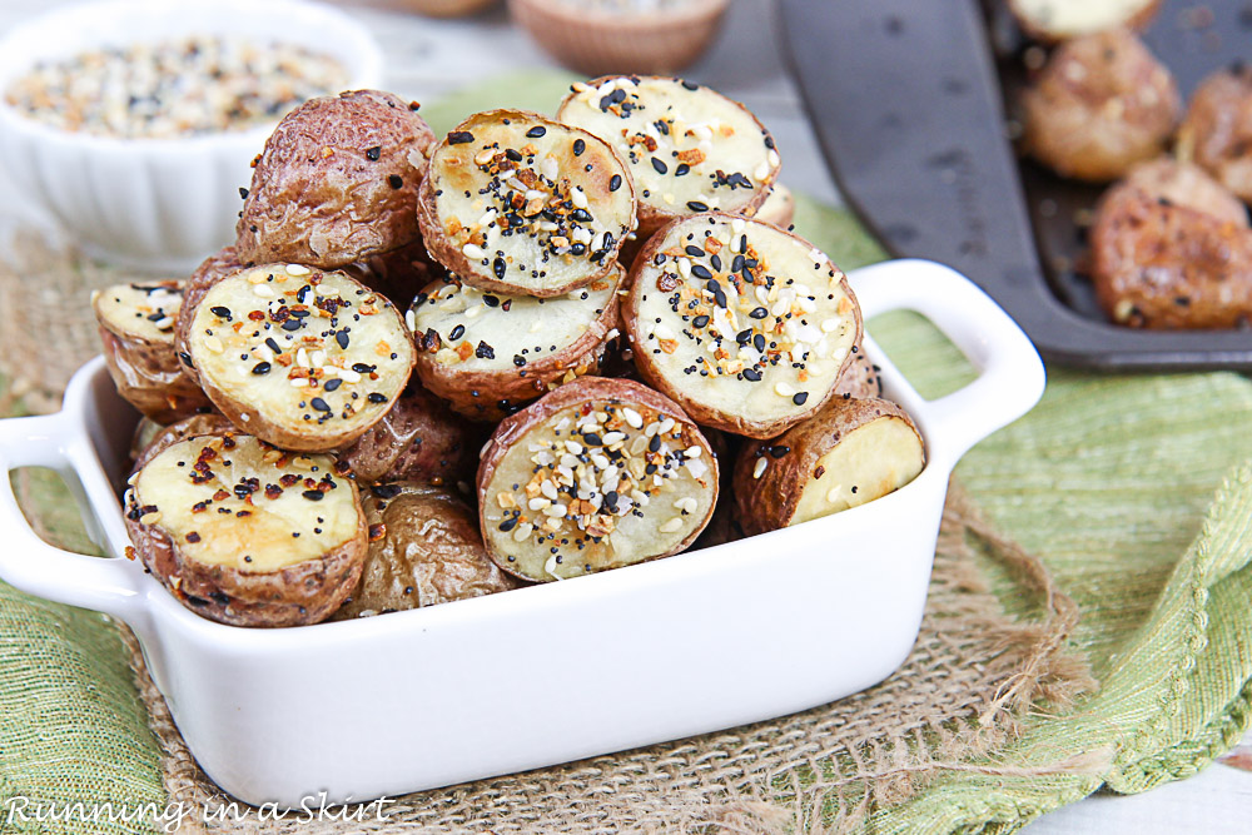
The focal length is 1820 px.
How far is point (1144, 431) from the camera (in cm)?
44.6
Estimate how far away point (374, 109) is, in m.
0.332
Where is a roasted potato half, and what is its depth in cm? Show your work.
Position in the image: (594, 482)
Edge pixels: (478, 512), (711, 450)
Size in the image = √((711 - 478)² + (512 - 450)²) = 241 px
Actual size ≈ 4.3 cm
Distance from the camera = focal length × actual size / size in the image = 1820 × 4.3 / 241 = 32.5 cm
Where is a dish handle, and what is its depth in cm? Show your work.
Position in the image: (973, 339)
Edge pixels: (898, 262), (1010, 422)
Size in the image = √((1010 - 898)² + (422 - 262)²) = 195 px
Actual size ≈ 4.0 cm
Distance from the camera = focal length × actual size / size in the image = 1820 × 4.0 / 195 = 37.3 cm
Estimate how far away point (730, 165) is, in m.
0.348
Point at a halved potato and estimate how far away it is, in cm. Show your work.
Position in the image: (247, 531)
Edge pixels: (127, 493), (362, 563)
Size in the image = √((362 - 127)² + (563 - 493)²) = 245 px
Actual size ≈ 4.2 cm
Distance from the camera = focal length × actual size / size in the image = 1820 × 4.2 / 245 = 31.2 cm
